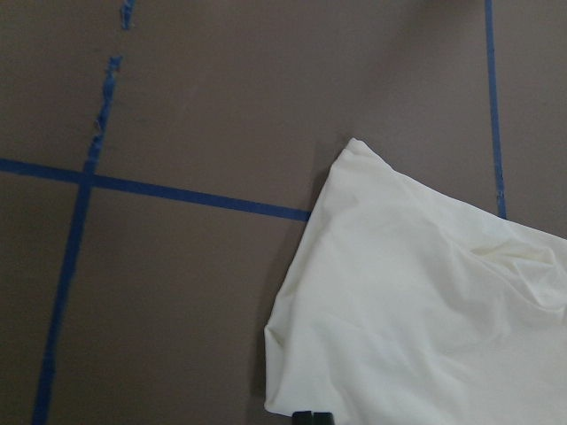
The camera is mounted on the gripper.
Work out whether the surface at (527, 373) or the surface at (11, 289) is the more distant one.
It's the surface at (527, 373).
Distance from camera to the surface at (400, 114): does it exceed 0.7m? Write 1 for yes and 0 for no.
0
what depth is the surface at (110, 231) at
Somewhere near 0.329m.
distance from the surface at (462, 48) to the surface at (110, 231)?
I'd say 0.429m.
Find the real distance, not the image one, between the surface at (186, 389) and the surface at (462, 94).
It comes to 0.409m.
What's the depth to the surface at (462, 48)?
It's 0.476m away.
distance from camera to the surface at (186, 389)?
0.316m.
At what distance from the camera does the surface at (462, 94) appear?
I'd say 0.459m.
